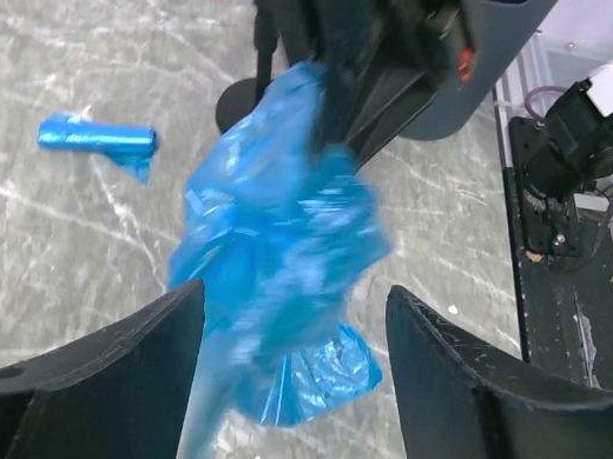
depth of the point at 302,122
Use cm. Leave out the unit.
Answer:
18.1
Please estimate how far the point at 123,178 lies from the point at 562,307. Use cm. Leave out the unit.
Answer:
50.1
Depth estimate for the point at 562,307, please. Use cm. Leave out the unit.
Answer:
49.6
Do you think the point at 327,128 or the point at 146,155 is closer to the camera?
Answer:
point at 327,128
camera to the point at 123,178 distance pls
Use cm. Leave out the unit.
Answer:
50.5
dist the point at 500,287 to the point at 13,82 (cm)? Leave out the unit.
Answer:
60.7
Work out how far the point at 500,287 is from the camera's viewpoint. Use cm. Leave out the unit.
Answer:
50.1
